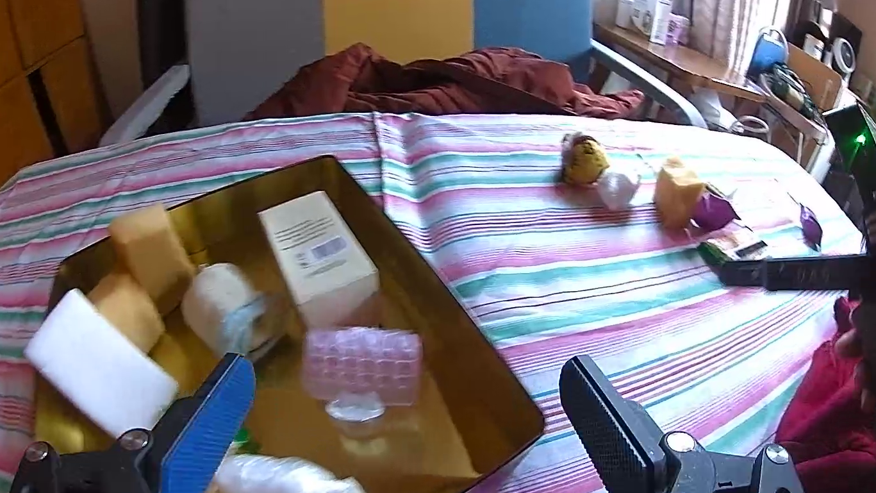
Q: If the image were flipped only top to bottom, which side of the upright orange sponge would the white foam block near 101,372 be on, right or left?
A: left
Q: Towing the upright orange sponge and the white foam block near 101,372 away from the lens together, is the white foam block near 101,372 the trailing one?
A: yes
Q: If the robot shifts sideways to the camera's right, does it go away from or toward the yellow plush toy?
A: toward
Q: Suppose a fan blew on the yellow plush toy from the side that faces the centre of the picture. Which way would it get pushed, right or left?
A: right
